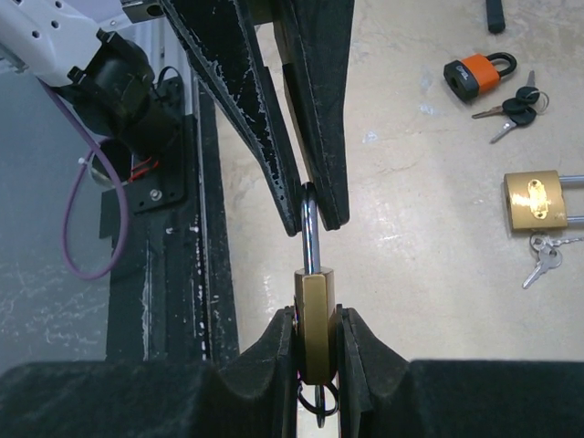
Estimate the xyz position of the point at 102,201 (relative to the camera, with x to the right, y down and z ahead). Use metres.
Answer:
(-0.235, -0.022, 0.515)

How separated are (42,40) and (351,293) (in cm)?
35.4

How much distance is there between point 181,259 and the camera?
1.469 ft

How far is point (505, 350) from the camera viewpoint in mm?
312

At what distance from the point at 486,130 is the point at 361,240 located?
0.570ft

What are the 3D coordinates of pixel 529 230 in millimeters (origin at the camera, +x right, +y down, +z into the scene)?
(216, 10, 342)

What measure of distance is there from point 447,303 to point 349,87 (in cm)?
27.8

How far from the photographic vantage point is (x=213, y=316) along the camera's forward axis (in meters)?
0.412

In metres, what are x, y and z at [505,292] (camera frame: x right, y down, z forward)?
(0.187, 0.064, 0.329)

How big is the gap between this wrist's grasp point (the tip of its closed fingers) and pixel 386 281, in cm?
23.7

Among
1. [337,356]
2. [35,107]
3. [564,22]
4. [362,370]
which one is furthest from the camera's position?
[35,107]

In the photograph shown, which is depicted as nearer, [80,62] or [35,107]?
[80,62]

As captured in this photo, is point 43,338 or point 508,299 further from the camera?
point 43,338

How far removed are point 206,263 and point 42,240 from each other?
0.237 metres

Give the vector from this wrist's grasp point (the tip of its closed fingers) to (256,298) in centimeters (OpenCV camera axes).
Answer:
(-4.5, 4.3, 25.9)

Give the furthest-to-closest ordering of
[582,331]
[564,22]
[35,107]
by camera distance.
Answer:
1. [35,107]
2. [564,22]
3. [582,331]

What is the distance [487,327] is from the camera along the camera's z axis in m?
0.324

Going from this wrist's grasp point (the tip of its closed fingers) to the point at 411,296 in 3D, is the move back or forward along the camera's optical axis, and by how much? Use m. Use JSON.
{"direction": "forward", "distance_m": 0.209}

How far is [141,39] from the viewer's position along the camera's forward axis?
0.632 metres

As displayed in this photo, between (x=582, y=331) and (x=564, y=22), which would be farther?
(x=564, y=22)

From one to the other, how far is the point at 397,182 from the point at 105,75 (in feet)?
1.012

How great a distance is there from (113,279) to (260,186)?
0.195m

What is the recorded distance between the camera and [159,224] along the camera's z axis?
0.476 meters

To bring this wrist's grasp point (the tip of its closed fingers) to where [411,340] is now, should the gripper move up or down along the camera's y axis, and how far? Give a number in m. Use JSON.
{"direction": "down", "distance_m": 0.070}

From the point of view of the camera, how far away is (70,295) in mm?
472

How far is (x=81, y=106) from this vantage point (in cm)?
41.7

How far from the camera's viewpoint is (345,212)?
0.127 meters
